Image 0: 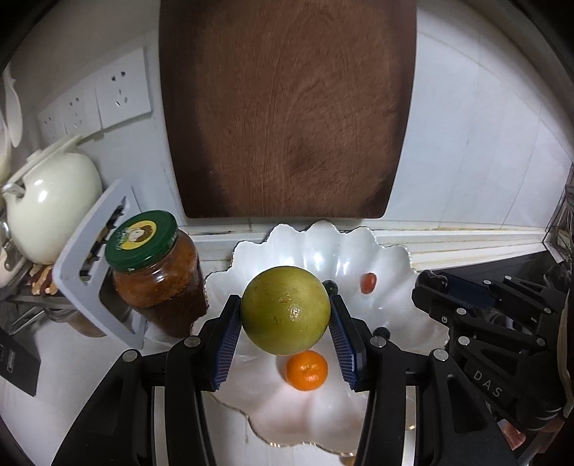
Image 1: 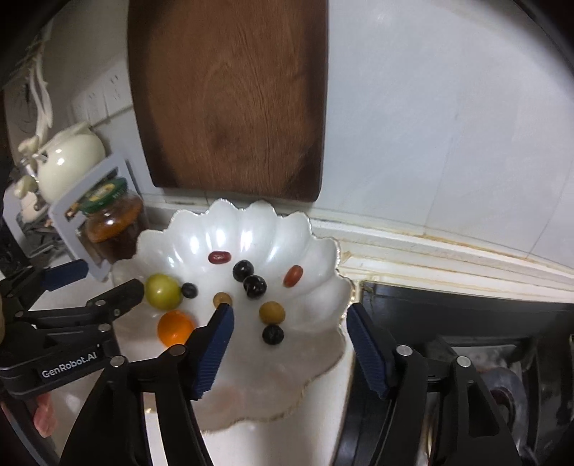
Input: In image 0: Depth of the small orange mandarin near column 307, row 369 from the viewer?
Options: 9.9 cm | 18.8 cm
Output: 18.8 cm
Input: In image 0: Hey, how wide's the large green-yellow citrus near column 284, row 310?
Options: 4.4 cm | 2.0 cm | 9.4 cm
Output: 4.4 cm
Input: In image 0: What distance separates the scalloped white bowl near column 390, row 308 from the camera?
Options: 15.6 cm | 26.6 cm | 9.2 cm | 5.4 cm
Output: 26.6 cm
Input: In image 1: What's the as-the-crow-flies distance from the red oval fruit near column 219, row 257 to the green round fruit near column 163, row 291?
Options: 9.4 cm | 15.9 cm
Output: 9.4 cm
